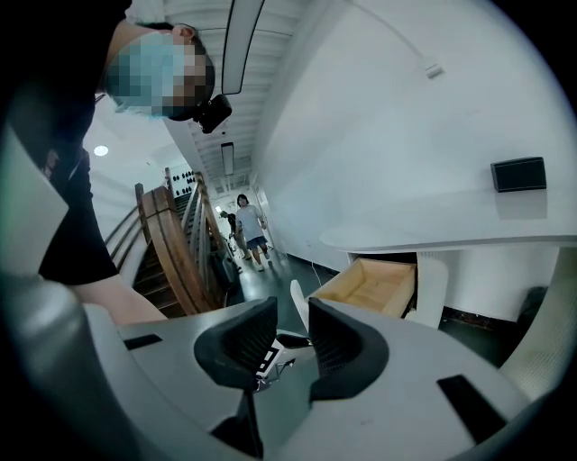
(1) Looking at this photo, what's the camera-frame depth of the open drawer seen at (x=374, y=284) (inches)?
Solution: 16.0 in
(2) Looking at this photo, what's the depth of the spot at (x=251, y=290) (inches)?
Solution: 78.3 in
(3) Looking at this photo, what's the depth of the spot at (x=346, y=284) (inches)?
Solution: 16.5 in
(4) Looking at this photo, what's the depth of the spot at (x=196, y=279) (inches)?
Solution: 27.5 in
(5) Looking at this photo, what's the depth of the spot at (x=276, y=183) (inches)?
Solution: 88.7 in
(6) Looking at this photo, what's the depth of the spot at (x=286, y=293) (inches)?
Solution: 65.5 in
